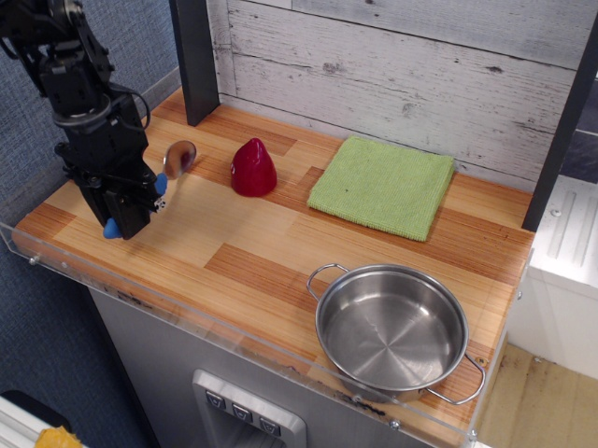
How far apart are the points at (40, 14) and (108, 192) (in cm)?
14.0
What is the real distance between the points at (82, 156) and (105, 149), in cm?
2.0
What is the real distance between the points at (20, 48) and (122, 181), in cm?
10.9
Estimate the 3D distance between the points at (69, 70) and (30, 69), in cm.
2.6
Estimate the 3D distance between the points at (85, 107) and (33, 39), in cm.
5.4
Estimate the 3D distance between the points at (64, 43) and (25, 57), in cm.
3.8
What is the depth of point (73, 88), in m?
0.370
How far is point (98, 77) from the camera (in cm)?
37.6
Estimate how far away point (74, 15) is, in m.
0.341
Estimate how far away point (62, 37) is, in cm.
34.5
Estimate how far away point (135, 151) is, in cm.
42.4
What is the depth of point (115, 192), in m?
0.412
